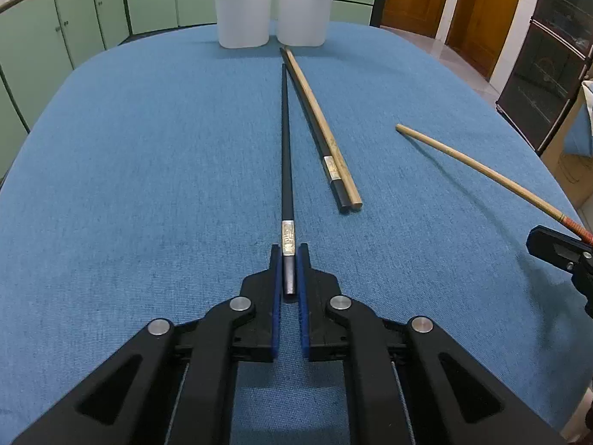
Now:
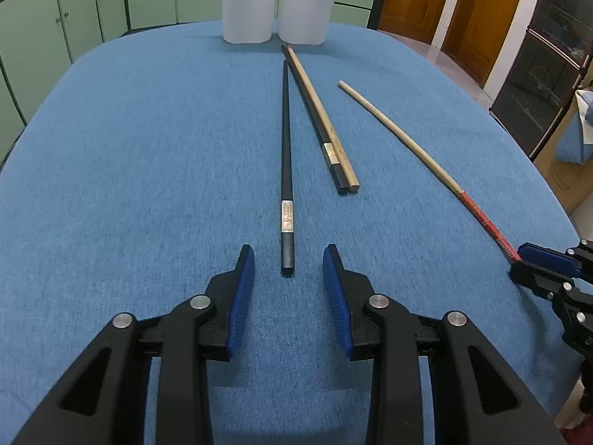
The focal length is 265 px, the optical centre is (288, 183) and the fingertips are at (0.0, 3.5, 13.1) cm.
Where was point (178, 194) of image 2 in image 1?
[170, 219]
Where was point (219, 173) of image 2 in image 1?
[212, 194]
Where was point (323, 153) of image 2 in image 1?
[323, 168]
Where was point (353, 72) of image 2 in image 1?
[355, 74]
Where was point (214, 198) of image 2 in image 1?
[207, 222]
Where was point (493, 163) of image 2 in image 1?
[504, 168]
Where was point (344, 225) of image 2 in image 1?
[346, 249]
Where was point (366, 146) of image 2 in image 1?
[370, 158]
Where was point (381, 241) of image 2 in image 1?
[385, 265]
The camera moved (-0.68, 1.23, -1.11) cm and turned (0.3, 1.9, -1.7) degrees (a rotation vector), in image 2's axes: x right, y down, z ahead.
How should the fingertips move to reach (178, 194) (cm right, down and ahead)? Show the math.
In image 1: (170, 219)
Lens distortion: too large to triangulate
Depth by eye ~ 14.6 cm
Right of the camera ~ -6.4 cm
Down from the camera ~ 0.7 cm
From the fingertips = (right, down, depth) - fingertips = (-6.4, 0.7, 14.6) - (0.0, 3.5, 13.1) = (-6.4, -2.8, 1.5) cm
Would the fingertips close on that exact spot? no
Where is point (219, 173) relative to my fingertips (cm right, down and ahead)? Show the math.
In image 1: (212, 194)
Lens distortion: small
Without the rotation = (212, 194) rotated by (-0.3, -1.9, 1.7) degrees = (202, 193)
Shift in y = 193 - 173 = 20 px
Pixels from centre = 193 - 183 = 10 px
Depth = (focal length * move down - pixels from centre * move ahead) / shift = (265 * 1.23 - 10 * (-1.11)) / 20 = (325.95 - (-11.1)) / 20 = 337.05 / 20 = 16.9 cm
Right of the camera = (x - centre x) * depth / focal length = (219 - 288) * 16.9 / 265 = -4.4 cm
Down from the camera = (y - centre y) * depth / focal length = (173 - 183) * 16.9 / 265 = -0.6 cm
From the fingertips = (right, down, depth) - fingertips = (-4.4, -0.6, 16.9) - (0.0, 3.5, 13.1) = (-4.4, -4.1, 3.8) cm
Would the fingertips close on that exact spot? no
